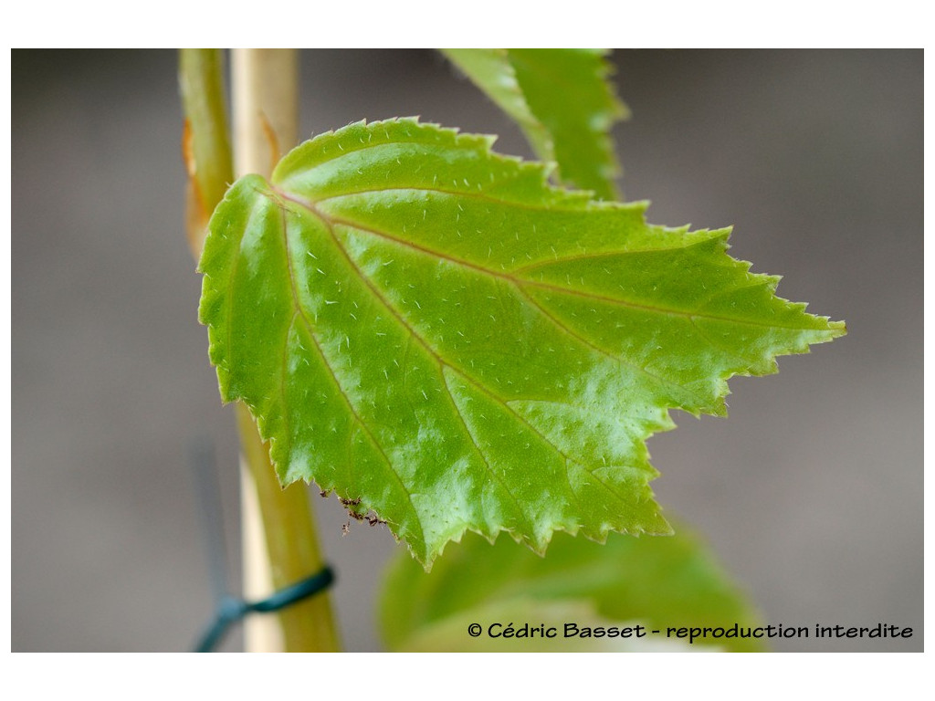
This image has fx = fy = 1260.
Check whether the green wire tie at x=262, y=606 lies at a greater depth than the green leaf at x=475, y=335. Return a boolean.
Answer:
True
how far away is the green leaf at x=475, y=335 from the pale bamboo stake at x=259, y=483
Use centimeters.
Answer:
4.3cm
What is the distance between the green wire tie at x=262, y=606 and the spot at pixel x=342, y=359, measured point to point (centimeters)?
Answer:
5.0cm
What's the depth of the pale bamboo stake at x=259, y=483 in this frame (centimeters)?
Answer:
18.4cm
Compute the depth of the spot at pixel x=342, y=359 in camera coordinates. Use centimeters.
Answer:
16.6cm
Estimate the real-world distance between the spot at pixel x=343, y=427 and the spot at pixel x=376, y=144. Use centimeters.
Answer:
3.7cm
